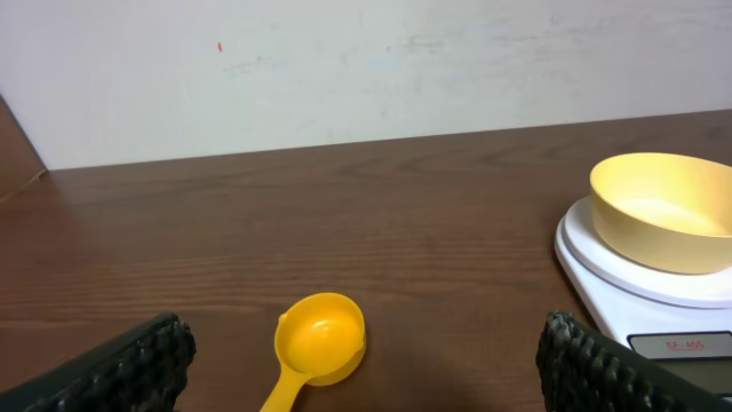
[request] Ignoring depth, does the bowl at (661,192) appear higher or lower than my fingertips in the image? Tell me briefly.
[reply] The bowl at (661,192) is higher in the image.
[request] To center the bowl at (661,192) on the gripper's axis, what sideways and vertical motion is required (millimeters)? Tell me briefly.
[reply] The gripper should go 256 mm right and 58 mm down.
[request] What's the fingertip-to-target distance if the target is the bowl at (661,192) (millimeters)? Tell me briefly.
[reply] 345 mm.
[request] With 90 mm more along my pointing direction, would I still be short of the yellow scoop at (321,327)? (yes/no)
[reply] yes
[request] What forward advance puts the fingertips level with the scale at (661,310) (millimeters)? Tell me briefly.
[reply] 129 mm forward.
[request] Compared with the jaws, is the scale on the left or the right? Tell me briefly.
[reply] Going by the photo, right.
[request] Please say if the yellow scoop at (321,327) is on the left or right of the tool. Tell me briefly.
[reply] For the yellow scoop at (321,327), it's left.
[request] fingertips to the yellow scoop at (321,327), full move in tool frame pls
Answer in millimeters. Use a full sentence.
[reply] Move the gripper 37 mm left, 142 mm down and 149 mm forward.
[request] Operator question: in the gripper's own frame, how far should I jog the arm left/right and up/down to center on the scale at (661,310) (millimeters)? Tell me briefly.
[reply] It's 205 mm right and 107 mm down.
